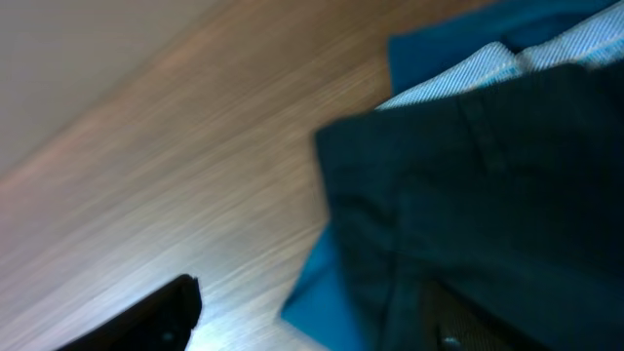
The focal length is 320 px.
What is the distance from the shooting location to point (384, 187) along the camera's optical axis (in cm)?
19.8

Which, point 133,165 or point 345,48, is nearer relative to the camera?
point 345,48

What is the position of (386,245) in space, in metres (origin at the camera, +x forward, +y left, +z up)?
(0.194, -0.048, -0.043)

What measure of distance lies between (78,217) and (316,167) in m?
0.221

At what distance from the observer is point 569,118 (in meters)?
0.173

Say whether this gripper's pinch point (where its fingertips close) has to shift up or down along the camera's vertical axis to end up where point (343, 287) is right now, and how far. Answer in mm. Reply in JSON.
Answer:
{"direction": "down", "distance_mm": 39}

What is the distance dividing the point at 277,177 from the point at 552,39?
19.8 centimetres

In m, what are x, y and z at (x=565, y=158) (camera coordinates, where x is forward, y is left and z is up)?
(0.173, -0.142, 0.009)

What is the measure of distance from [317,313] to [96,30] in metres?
0.267

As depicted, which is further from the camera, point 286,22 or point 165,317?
point 286,22

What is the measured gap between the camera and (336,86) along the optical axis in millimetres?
241

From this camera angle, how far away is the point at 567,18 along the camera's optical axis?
0.607 ft

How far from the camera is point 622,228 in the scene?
16.2 cm

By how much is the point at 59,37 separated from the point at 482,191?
1.016 ft

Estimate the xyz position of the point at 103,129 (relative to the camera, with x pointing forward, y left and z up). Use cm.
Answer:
(28.9, 18.9, 4.2)

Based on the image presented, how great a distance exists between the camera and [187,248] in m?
0.251

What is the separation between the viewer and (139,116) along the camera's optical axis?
0.923 ft

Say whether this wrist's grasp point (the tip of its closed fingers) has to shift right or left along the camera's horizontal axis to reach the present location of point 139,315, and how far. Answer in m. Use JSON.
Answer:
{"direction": "left", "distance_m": 0.035}

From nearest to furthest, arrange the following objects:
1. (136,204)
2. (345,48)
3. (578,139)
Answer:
(578,139) < (345,48) < (136,204)

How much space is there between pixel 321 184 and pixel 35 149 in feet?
0.942

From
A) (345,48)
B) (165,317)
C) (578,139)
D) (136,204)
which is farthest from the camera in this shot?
(136,204)

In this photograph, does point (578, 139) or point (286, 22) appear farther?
point (286, 22)

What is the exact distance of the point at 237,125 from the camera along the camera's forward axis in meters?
0.257

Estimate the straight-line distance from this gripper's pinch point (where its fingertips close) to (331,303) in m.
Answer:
0.126

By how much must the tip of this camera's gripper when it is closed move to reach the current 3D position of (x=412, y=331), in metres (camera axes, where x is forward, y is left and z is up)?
(0.088, -0.061, -0.056)

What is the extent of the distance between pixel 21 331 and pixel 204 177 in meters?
0.217

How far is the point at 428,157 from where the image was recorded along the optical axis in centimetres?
19.3
